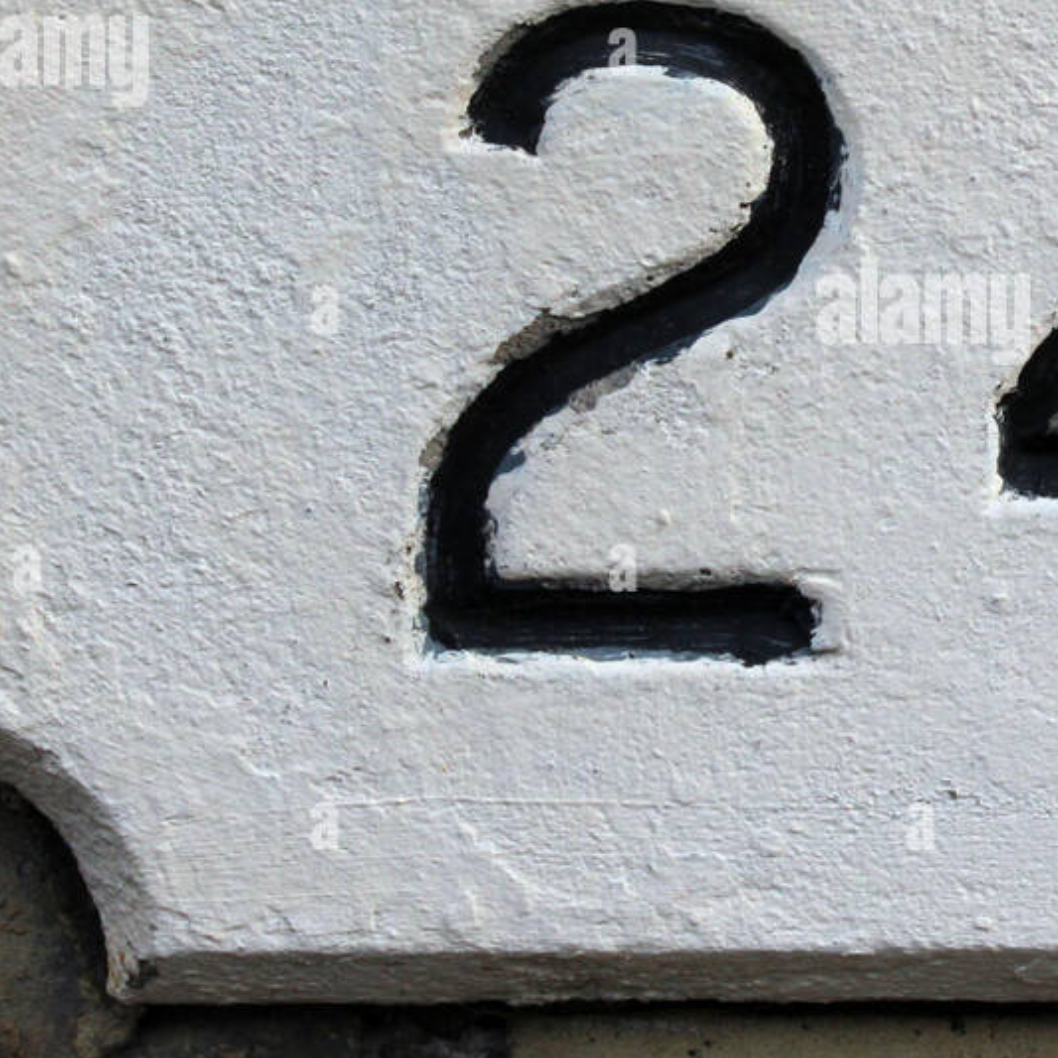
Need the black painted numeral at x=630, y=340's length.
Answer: 6.9 centimetres
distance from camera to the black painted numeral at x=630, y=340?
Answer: 29.0 centimetres
